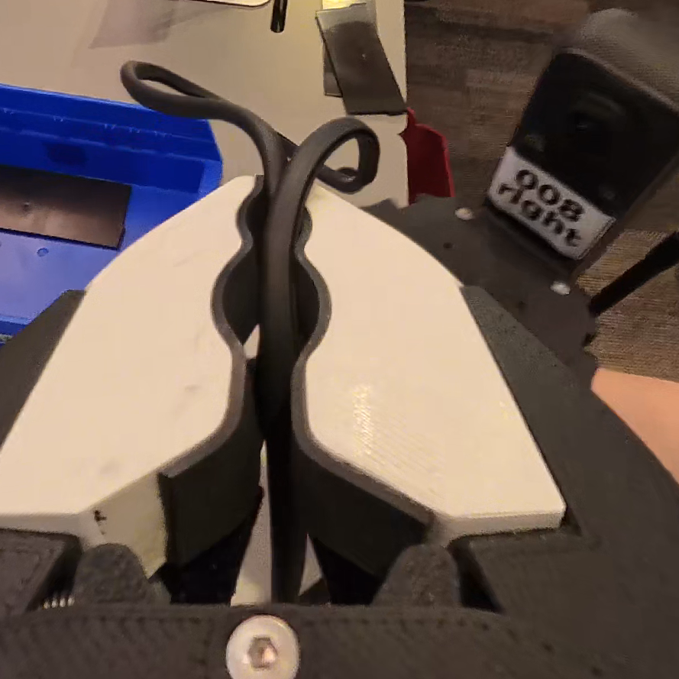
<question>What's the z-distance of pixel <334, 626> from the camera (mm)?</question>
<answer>Pixel <334, 626> sits about 57 millimetres away.</answer>
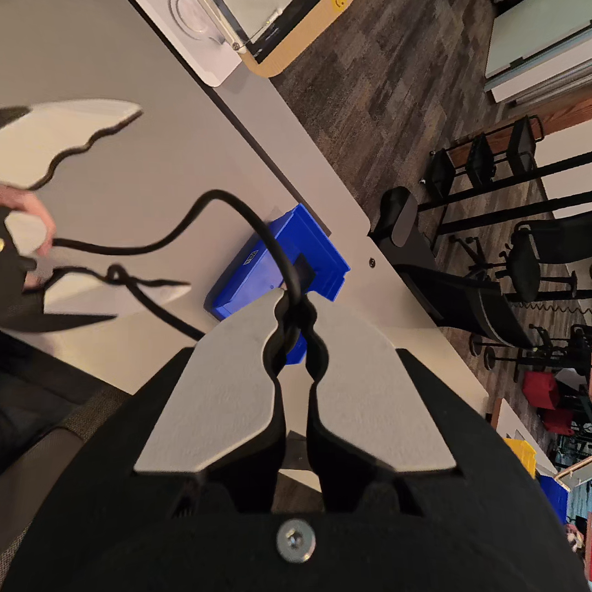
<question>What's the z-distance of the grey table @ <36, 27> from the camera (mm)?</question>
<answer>The grey table @ <36, 27> sits about 533 millimetres away.</answer>
